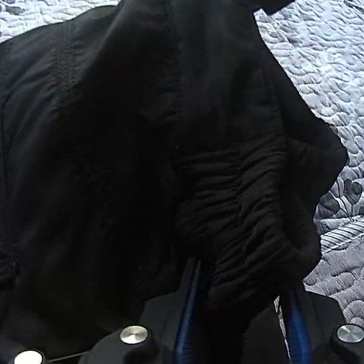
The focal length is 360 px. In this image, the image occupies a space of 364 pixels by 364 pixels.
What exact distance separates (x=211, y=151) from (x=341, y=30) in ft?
1.619

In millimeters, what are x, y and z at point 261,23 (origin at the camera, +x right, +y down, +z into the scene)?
(105, -219, 448)

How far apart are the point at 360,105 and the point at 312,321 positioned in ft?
1.262

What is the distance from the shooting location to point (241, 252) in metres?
0.102

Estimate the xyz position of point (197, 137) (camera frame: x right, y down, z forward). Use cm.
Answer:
(0.5, -1.5, 12.0)

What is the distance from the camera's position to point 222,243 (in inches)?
4.19

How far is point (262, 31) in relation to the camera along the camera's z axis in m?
0.437

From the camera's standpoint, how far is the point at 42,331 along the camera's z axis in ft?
0.489

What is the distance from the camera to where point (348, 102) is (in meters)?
0.390

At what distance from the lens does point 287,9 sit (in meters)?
0.484

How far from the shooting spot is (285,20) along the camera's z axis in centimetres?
46.5

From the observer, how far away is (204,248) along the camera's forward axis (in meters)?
0.110

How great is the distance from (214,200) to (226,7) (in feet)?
0.242

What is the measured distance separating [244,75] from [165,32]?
34mm

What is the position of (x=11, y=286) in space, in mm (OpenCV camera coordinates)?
(-82, 48, 149)

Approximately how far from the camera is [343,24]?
19.62 inches

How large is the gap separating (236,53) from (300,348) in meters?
0.100

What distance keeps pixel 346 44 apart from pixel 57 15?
41.2 centimetres
